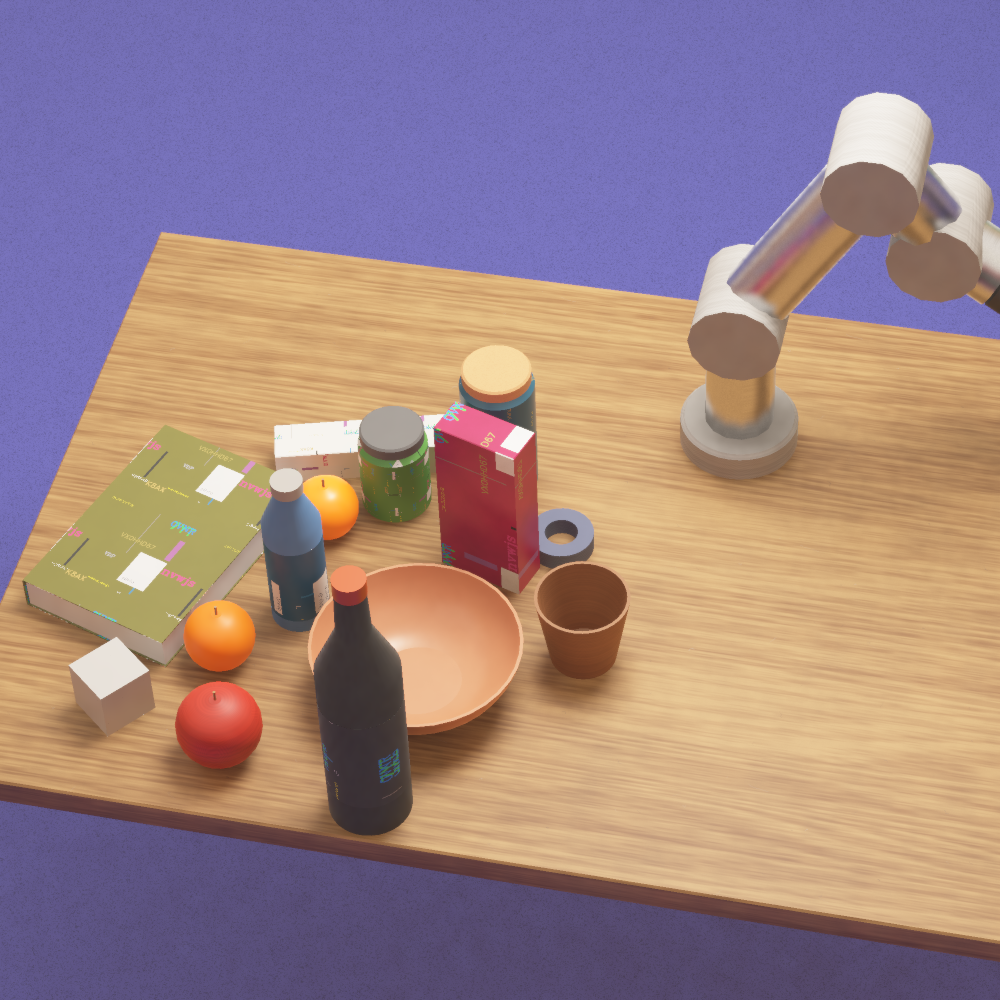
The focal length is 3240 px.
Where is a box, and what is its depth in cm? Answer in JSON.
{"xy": [487, 497], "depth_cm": 299.8}
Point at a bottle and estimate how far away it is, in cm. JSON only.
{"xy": [293, 553], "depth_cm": 297.2}
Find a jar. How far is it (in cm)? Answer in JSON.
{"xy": [394, 464], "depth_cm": 308.0}
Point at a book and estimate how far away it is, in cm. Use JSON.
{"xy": [156, 545], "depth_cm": 308.6}
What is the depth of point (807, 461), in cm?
318.2
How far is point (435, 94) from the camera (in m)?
4.518
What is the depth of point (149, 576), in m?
3.059
